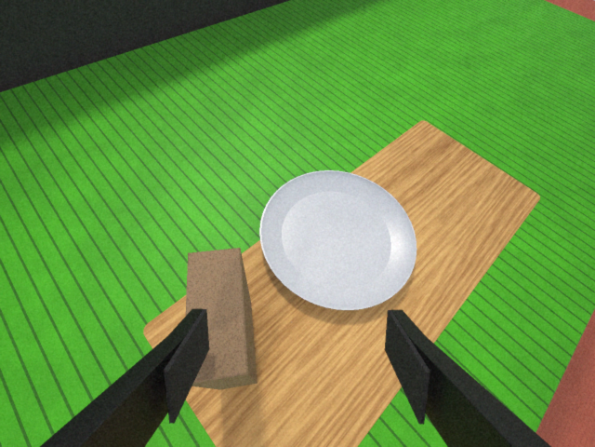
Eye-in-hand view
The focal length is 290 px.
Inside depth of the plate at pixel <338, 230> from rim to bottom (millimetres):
12 mm
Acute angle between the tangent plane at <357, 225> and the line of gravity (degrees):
90 degrees
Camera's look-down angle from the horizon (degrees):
59 degrees
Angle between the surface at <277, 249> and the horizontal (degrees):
22 degrees
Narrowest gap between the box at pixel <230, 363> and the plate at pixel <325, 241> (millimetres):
34 mm
